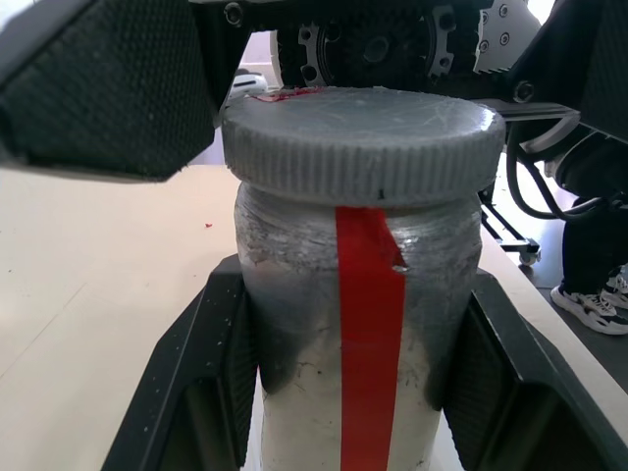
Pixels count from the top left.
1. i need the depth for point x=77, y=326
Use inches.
11.5 inches
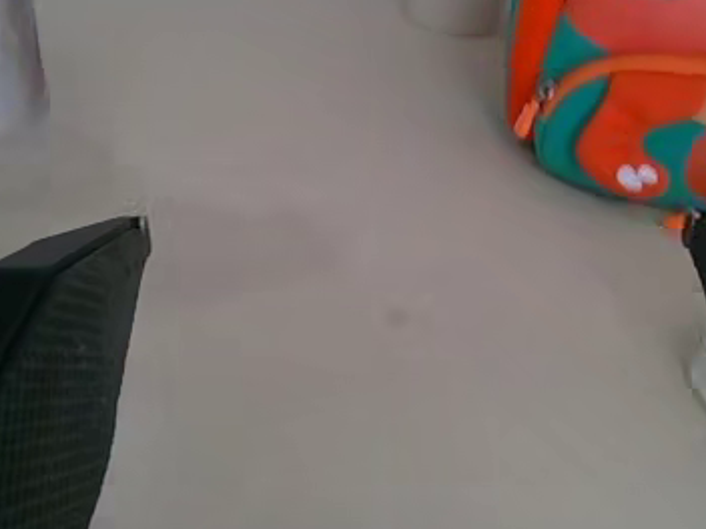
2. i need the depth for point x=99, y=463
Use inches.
3.4 inches
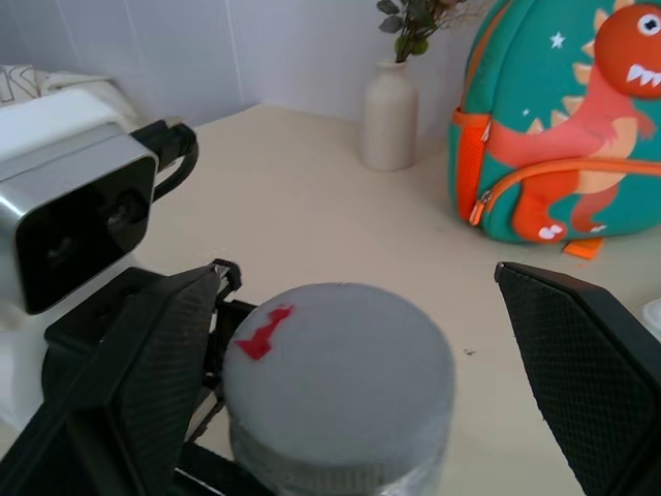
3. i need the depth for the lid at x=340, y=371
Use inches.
3.3 inches
